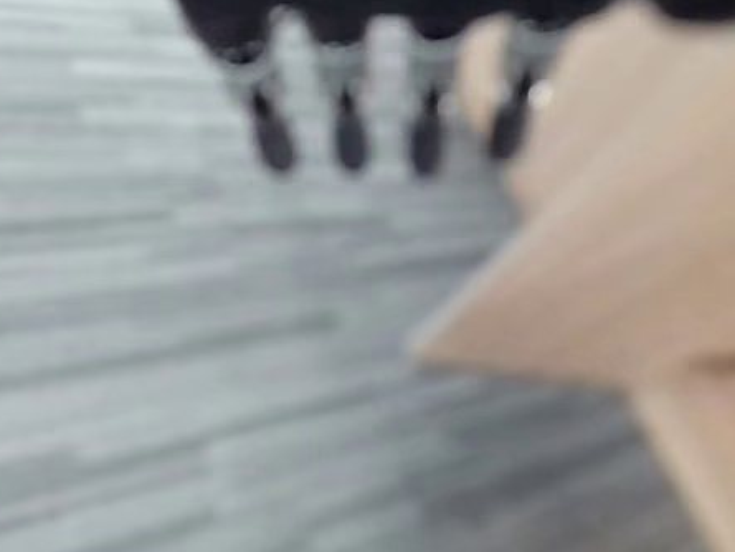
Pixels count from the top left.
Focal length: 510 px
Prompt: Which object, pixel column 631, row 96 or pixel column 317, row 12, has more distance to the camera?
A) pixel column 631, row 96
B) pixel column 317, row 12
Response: A

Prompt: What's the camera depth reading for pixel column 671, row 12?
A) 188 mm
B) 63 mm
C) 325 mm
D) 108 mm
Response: B

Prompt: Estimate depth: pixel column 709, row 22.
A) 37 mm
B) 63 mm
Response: B

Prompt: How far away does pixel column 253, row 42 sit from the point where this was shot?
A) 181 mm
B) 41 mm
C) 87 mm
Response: C

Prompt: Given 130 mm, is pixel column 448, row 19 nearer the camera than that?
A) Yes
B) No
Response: A

